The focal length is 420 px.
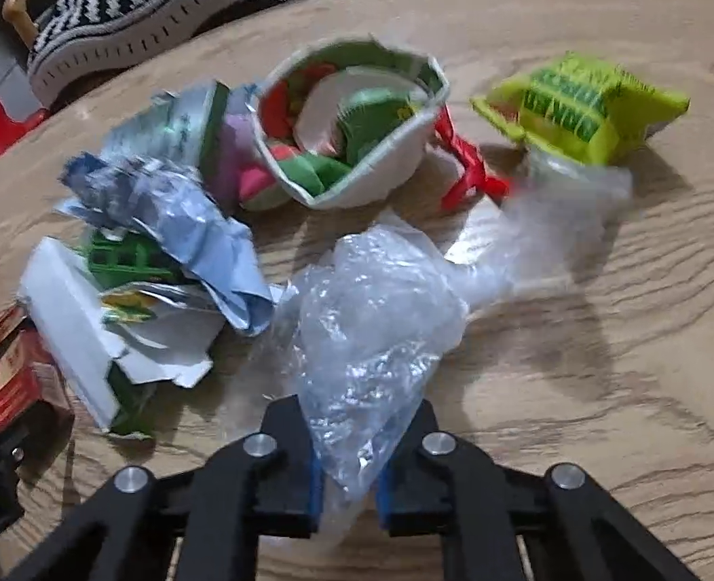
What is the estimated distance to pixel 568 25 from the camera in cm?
22.2

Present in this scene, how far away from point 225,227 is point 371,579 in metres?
0.132

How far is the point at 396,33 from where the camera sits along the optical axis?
0.256 m

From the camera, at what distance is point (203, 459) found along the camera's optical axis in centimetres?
15.3

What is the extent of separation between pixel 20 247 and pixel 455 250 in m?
0.346

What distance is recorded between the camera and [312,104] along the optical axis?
0.541ft

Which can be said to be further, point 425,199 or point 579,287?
point 425,199

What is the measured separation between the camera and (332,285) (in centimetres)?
11.0

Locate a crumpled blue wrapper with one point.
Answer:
(184, 226)

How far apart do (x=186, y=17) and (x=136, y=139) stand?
26.86 inches

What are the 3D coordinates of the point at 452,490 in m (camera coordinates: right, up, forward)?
(0.018, -0.037, 0.069)

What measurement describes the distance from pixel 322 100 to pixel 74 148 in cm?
30.6

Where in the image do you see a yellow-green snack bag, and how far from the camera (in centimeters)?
[584, 111], 13.0 centimeters

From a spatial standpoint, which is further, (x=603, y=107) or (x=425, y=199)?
(x=425, y=199)

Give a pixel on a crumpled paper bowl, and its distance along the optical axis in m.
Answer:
(353,124), 0.156 m

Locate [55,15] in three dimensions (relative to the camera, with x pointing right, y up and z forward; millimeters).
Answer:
(-788, 699, 688)

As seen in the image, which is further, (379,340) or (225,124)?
(225,124)

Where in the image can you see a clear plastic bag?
[381,308]

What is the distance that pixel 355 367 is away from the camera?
0.097 m

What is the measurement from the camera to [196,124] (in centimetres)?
16.6

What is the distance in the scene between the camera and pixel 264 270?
18.9cm
